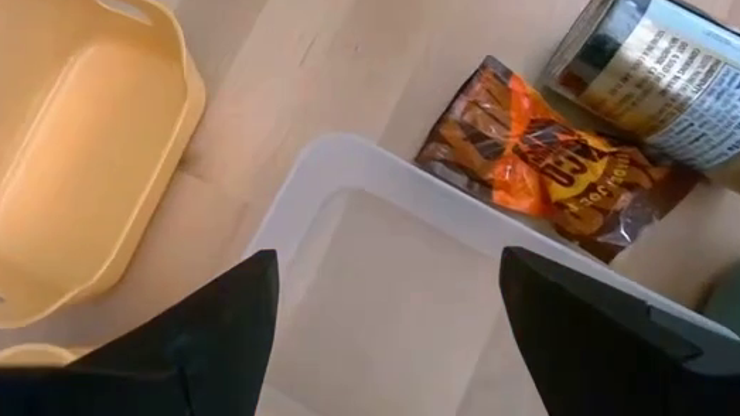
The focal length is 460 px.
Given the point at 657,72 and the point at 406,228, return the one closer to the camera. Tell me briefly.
It looks like the point at 657,72 is nearer.
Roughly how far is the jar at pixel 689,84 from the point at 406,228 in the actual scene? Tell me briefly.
It's about 13.9 cm.
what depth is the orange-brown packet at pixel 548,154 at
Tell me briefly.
It's 22.9 cm away.
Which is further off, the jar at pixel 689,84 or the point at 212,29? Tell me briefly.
The point at 212,29, it's more distant.
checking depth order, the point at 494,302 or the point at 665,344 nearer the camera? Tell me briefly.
The point at 665,344 is closer.
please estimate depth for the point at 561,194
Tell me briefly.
The point at 561,194 sits about 22.6 cm away.
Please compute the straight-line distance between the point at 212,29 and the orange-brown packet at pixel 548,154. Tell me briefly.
About 19.6 cm, straight-line.
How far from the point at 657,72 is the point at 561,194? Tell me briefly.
Straight line: 6.4 cm.
